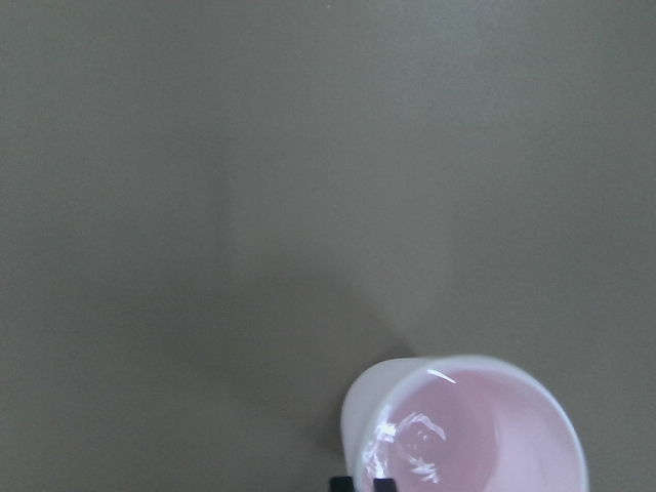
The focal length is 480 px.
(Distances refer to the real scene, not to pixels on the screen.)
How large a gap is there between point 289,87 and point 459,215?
111 millimetres

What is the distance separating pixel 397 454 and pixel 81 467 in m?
0.144

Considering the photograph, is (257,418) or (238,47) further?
(238,47)

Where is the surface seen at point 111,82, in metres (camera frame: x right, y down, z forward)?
(-0.109, -0.083, 0.238)

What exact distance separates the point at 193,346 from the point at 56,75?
151 millimetres

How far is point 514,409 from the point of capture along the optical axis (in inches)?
8.26

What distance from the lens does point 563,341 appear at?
0.814 ft

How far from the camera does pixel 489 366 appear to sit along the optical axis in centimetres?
21.1

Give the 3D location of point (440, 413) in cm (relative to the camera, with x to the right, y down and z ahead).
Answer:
(5.2, 7.7, 22.2)

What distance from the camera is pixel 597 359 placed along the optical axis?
24.9 cm

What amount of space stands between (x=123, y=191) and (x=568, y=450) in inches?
9.16

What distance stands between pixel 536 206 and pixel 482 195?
0.031 meters

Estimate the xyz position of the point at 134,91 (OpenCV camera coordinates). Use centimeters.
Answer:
(-9.7, -7.9, 23.9)

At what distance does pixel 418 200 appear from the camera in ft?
0.816

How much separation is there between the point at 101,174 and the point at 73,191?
1.5 centimetres

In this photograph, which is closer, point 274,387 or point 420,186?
point 274,387

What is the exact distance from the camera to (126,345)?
223 mm

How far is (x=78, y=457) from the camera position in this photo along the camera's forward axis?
21.5cm

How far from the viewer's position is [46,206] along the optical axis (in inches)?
8.95

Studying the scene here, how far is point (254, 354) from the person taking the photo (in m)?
0.229
